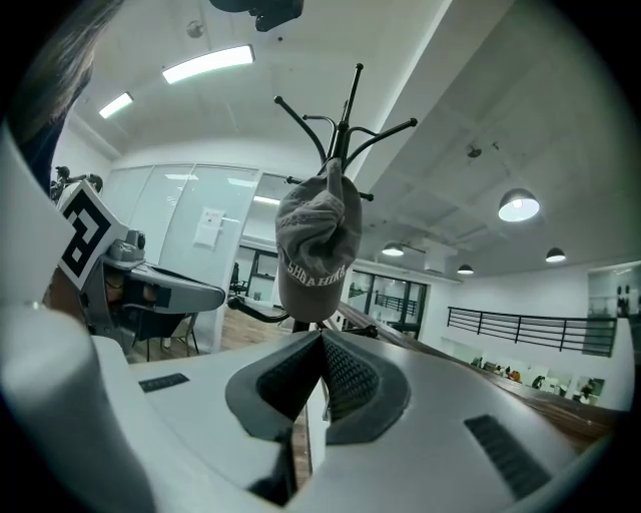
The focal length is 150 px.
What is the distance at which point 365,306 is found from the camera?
5099 mm

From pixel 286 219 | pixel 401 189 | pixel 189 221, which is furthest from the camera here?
pixel 401 189

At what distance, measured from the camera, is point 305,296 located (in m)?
0.239

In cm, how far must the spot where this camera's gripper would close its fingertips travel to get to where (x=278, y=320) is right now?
18.2

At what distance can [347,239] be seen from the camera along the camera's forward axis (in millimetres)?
212

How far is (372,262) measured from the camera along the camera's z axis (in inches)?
186.29

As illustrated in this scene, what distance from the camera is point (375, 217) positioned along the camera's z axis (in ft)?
12.889

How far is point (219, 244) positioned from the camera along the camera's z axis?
161.2cm

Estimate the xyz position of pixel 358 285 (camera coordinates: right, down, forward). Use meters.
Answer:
(1.358, 1.004, 5.143)

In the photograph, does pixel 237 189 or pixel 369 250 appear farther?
pixel 369 250

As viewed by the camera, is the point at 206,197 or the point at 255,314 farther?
the point at 206,197

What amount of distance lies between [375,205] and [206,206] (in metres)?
3.383

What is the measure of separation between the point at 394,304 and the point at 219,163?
6.265 metres

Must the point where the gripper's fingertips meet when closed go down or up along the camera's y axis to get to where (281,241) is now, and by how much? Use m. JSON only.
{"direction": "up", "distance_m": 0.071}

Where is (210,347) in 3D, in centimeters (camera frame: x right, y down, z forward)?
(-132.0, 110.6, 144.1)

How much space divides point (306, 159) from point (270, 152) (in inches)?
20.63

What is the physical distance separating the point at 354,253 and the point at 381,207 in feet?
12.278

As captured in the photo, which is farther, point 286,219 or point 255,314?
point 255,314

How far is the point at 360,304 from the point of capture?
5105 mm

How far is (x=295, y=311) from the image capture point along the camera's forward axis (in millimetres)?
251

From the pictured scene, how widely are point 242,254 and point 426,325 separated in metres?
6.915

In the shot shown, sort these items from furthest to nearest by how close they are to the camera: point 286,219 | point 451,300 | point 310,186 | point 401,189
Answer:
point 451,300 > point 401,189 > point 310,186 > point 286,219

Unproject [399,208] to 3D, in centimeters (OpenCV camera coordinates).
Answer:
(191.9, -114.4, 329.6)

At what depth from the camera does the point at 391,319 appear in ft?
16.800

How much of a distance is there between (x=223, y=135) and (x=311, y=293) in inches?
113.75

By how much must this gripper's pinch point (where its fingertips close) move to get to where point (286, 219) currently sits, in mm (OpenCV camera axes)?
(-32, -97, 71)

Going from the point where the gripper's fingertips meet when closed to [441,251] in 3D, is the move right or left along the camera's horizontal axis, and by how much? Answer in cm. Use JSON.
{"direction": "right", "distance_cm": 349.0}
